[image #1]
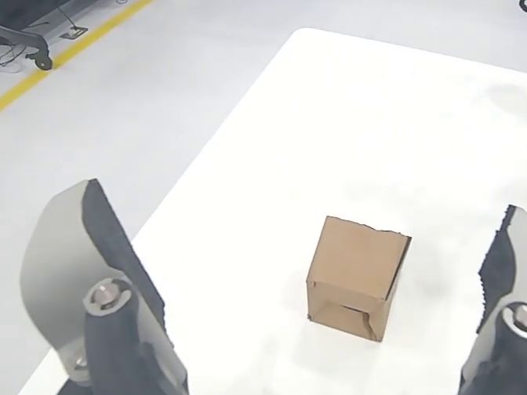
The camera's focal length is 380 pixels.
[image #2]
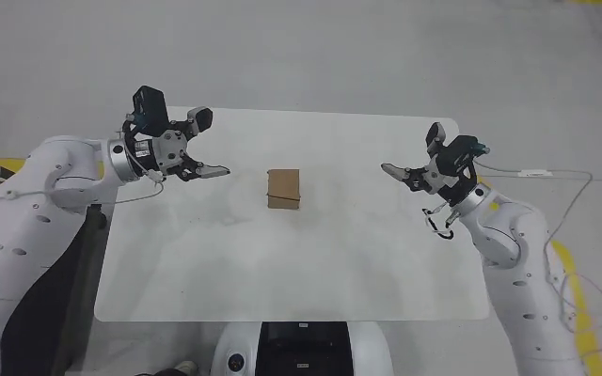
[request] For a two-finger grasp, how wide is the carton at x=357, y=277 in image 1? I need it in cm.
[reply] Looks like 7.5 cm.
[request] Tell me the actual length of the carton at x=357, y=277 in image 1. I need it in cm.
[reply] It's about 11.1 cm long.
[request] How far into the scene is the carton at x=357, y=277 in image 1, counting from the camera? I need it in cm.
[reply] Somewhere near 32.9 cm.
